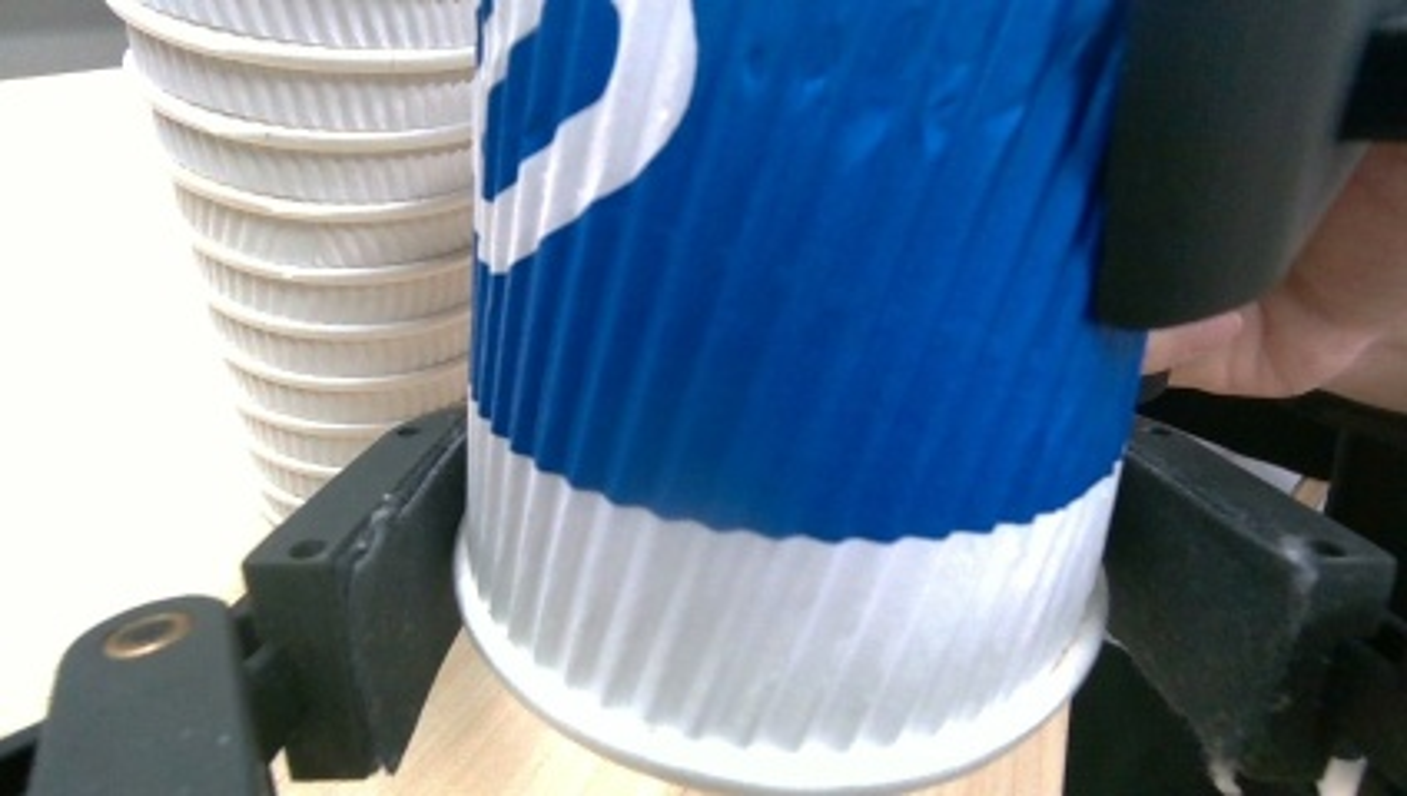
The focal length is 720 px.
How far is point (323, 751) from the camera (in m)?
0.067
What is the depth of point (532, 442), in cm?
6.3
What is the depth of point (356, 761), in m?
0.067
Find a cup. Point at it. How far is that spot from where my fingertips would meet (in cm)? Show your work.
Where the fingertips would meet: at (765, 446), depth ≈ 11.4 cm
Cup: at (804, 376), depth ≈ 5.2 cm
Forward = object depth - fingertip depth = 5.2 - 11.4 = -6.2 cm
Right of the fingertips ≈ -0.2 cm
Down from the fingertips ≈ -0.9 cm
Straight-line distance = sqrt(forward^2 + right^2 + down^2) = sqrt((-6.2)^2 + (-0.2)^2 + (-0.9)^2) = 6.3 cm
